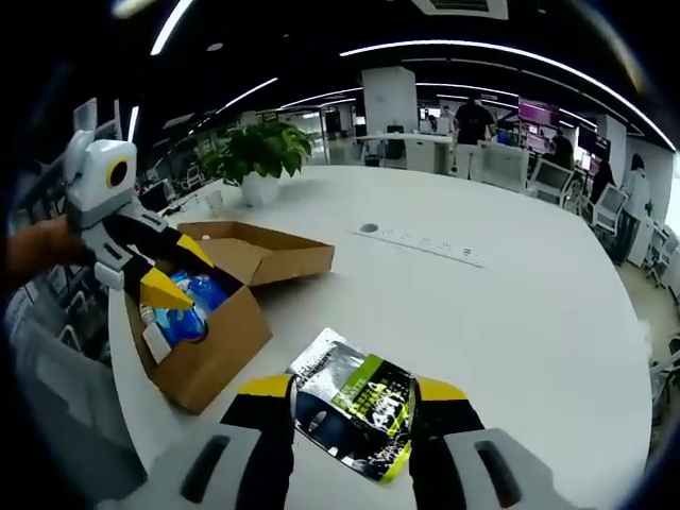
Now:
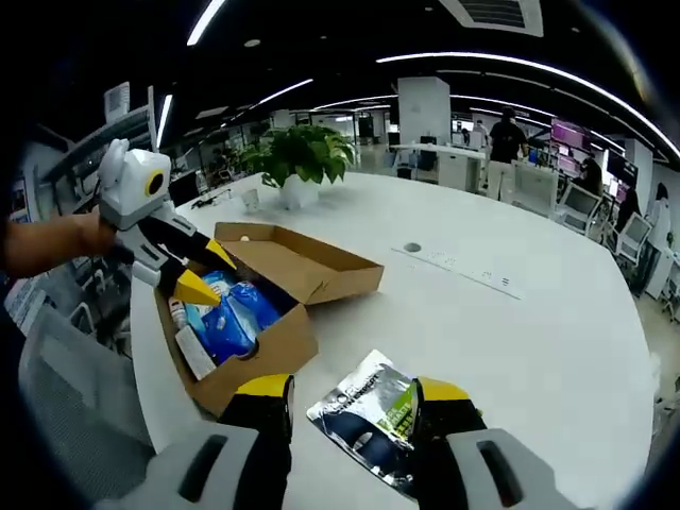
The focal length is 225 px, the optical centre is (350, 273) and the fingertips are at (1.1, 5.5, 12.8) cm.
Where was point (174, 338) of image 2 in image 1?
[142, 335]
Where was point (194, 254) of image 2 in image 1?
[164, 253]
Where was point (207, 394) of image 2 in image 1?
[167, 379]
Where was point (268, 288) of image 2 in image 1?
[221, 277]
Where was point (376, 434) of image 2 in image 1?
[331, 412]
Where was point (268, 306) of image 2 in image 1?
[220, 293]
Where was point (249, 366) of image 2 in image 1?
[202, 348]
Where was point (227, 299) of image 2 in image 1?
[187, 292]
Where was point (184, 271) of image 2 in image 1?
[149, 270]
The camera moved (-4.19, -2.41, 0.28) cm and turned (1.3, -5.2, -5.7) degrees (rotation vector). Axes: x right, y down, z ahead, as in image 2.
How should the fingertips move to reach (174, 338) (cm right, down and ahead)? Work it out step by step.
In image 1: (142, 335)
Lens distortion: too large to triangulate
Depth ≈ 22.6 cm
Right of the camera ≈ -23.7 cm
Down from the camera ≈ 8.8 cm
From the fingertips = (right, down, depth) − fingertips = (-23.7, 8.8, 22.6) − (1.1, 5.5, 12.8) = (-24.8, 3.3, 9.8) cm
Between the fingers? no
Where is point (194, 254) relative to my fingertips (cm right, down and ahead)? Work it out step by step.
In image 1: (164, 253)
Lens distortion: too large to triangulate
Depth ≈ 20.7 cm
Right of the camera ≈ -17.3 cm
Down from the camera ≈ -2.1 cm
From the fingertips = (right, down, depth) − fingertips = (-17.3, -2.1, 20.7) − (1.1, 5.5, 12.8) = (-18.4, -7.6, 7.9) cm
Between the fingers? no
